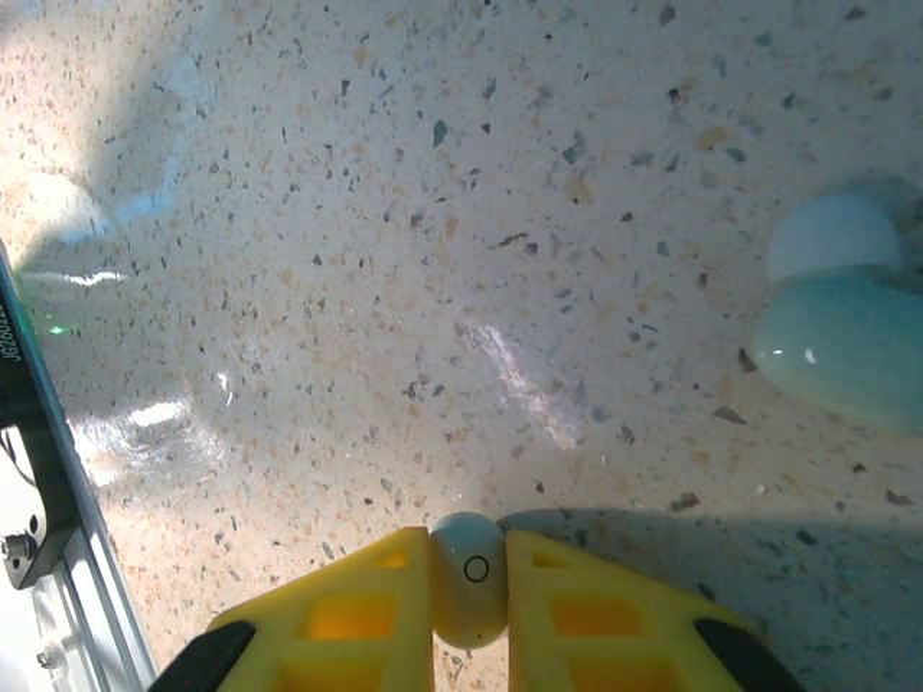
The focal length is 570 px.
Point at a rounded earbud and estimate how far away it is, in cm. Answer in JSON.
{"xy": [467, 590], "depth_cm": 9.1}
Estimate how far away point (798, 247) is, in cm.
6.9
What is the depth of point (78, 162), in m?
0.194
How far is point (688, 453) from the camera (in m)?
0.079
